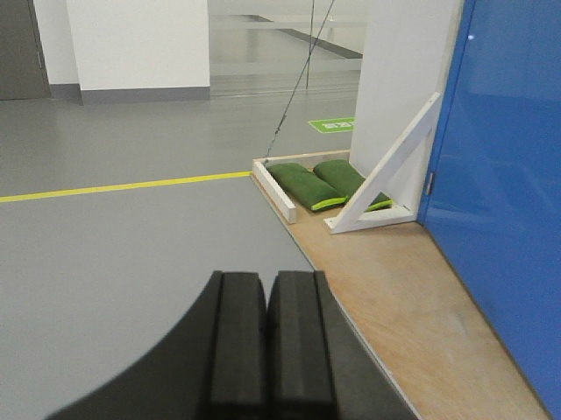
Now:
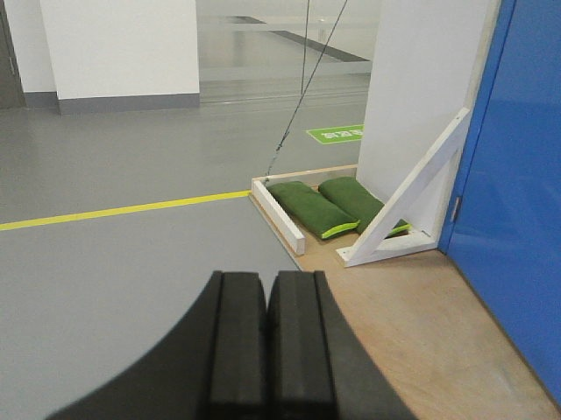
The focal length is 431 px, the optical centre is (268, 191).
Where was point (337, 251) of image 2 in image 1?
[325, 220]
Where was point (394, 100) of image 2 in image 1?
[381, 88]
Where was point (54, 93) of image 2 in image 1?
[77, 85]
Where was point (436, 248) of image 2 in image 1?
[415, 221]
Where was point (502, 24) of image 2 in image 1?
[466, 18]
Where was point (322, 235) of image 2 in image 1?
[312, 207]
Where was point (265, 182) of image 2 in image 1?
[265, 163]
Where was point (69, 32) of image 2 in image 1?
[92, 29]
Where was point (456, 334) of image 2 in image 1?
[421, 287]
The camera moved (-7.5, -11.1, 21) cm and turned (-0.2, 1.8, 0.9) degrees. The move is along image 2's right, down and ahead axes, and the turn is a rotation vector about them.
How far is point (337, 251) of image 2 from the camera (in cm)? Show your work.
Match in image 1: (325, 220)
Lens distortion: small
With the camera's turn undone = (325, 220) rotated by (0.2, -1.8, -0.9) degrees = (312, 218)
Shift in y = 218 - 251 = -33 px
Pixels from centre = 218 - 191 = 27 px
Depth = (focal length * move down - pixels from centre * move ahead) / shift = (431 * (-11.1) - 27 * 21) / (-33) = (-4784.1 - 567) / (-33) = -5351.1 / (-33) = 162.2 cm
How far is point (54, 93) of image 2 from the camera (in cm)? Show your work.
Match in image 1: (77, 85)
Lens distortion: small
With the camera's turn undone = (77, 85) rotated by (0.2, -1.8, -0.9) degrees = (59, 85)
Shift in y = 85 - 93 = -8 px, too small to triangulate
Depth: about 310.6 cm
